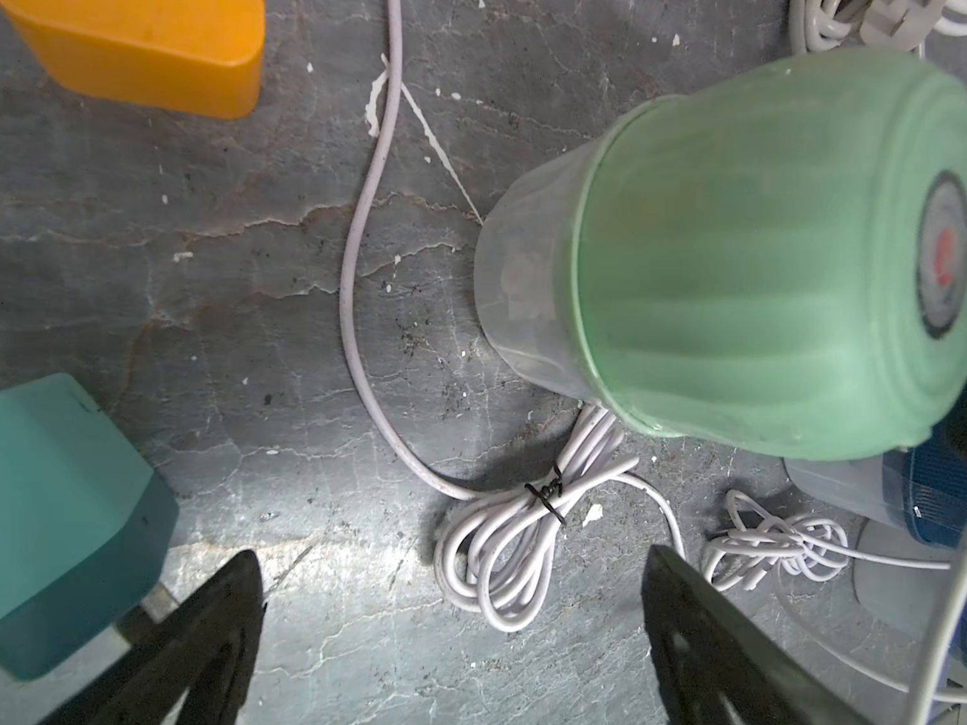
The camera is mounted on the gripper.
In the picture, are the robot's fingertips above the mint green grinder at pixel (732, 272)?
No.
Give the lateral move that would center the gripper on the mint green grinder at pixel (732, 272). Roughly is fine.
It's 2 in to the right.
